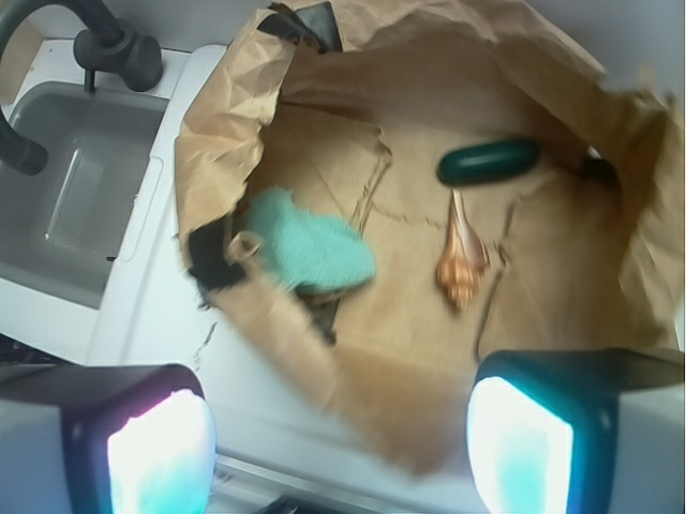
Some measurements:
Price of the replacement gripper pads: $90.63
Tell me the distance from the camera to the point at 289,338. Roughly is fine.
13 centimeters
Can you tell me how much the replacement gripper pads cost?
The replacement gripper pads cost $90.63.
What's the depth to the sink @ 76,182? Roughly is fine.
35 centimeters
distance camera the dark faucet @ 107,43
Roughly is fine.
25 centimeters
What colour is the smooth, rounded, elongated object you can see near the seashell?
Dark green
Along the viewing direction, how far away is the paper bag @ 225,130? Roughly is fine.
16 centimeters
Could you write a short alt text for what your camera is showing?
A robot gripper hovers over crumpled brown paper holding a seashell, a teal cloth-like item and a dark green object, beside a grey sink.
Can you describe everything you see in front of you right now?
I'm looking down at crumpled brown paper, like an opened bag, with a teal fuzzy cloth-like item, a dark green rounded object and a spiral seashell on it. To the left is a grey sink with a dark faucet, set in a white surface. Two gripper fingers with glowing, bluish-white inner faces show at the bottom corners.
